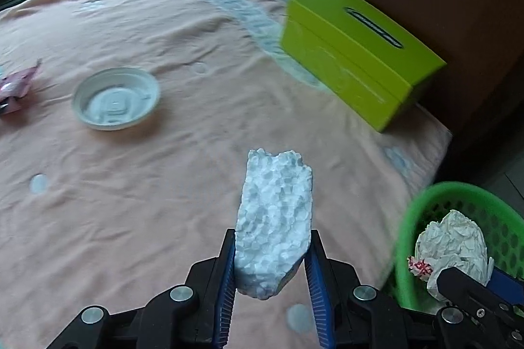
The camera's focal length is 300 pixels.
Prompt: I need to know which of the lime-green box and the pink blanket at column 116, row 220 is farther from the camera.
Response: the lime-green box

Prompt: is the white foam chunk at column 276, row 201 thinner than 1 centimetre across
Response: no

Prompt: Which has the larger depth value, the white plastic lid or the white foam chunk at column 276, row 201?
Response: the white plastic lid

